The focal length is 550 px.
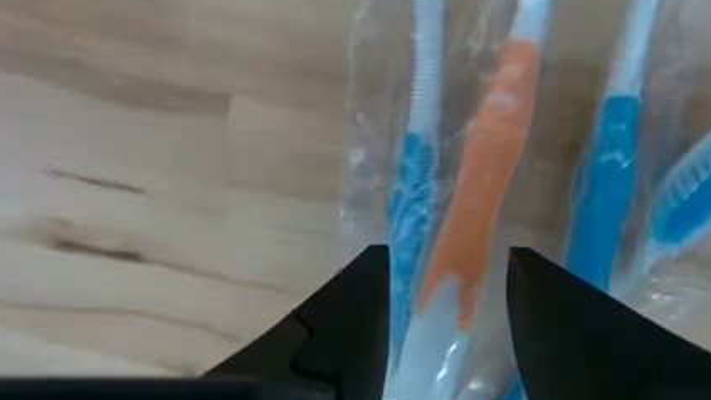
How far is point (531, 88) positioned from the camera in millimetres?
112

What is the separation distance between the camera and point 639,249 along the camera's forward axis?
4.70 inches

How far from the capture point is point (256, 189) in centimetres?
14.0

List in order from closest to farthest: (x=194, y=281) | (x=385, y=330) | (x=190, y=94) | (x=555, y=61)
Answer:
(x=385, y=330) < (x=555, y=61) < (x=190, y=94) < (x=194, y=281)

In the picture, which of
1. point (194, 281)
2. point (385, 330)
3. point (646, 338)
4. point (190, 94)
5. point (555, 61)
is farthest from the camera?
point (194, 281)

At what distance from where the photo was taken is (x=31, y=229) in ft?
0.52

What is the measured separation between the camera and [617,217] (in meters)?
0.12

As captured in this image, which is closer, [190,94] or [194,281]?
[190,94]

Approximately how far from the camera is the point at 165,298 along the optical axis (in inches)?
6.26

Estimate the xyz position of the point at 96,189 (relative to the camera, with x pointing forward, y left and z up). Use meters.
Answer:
(0.149, 0.068, 0.003)

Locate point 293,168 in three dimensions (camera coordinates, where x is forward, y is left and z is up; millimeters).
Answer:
(135, 15, 8)

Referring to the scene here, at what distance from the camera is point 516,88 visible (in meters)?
0.11

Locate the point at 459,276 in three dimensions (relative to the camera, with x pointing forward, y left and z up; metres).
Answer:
(0.125, -0.024, -0.018)

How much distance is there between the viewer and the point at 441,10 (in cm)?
11.3

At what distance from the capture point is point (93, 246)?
15.7 cm

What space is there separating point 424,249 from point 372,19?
0.05m

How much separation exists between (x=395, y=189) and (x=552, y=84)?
0.139 ft

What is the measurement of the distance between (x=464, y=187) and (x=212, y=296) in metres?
0.08

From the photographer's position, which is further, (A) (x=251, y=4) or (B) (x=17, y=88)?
(B) (x=17, y=88)

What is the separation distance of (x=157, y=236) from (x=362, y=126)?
0.07 metres

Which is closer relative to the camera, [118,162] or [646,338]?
[646,338]

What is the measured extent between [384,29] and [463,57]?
0.061 feet

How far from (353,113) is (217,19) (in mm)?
38
